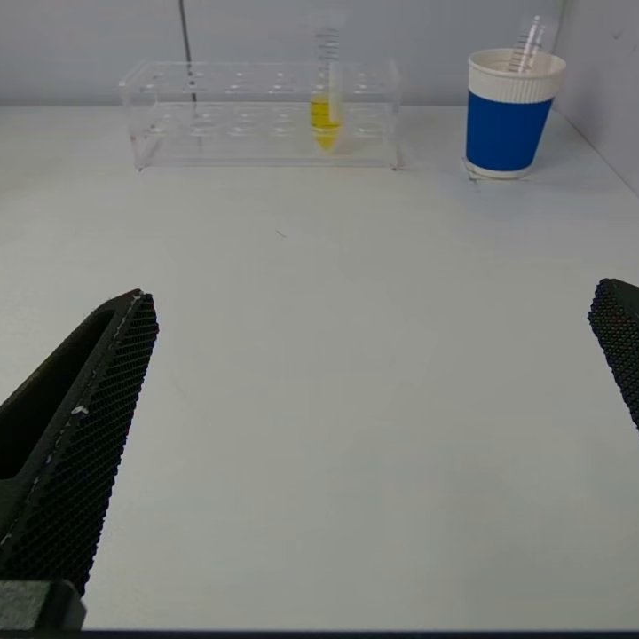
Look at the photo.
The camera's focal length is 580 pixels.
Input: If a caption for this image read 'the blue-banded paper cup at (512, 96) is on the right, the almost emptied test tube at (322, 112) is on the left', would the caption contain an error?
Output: no
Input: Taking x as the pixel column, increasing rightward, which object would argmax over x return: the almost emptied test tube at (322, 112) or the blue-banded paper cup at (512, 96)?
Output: the blue-banded paper cup
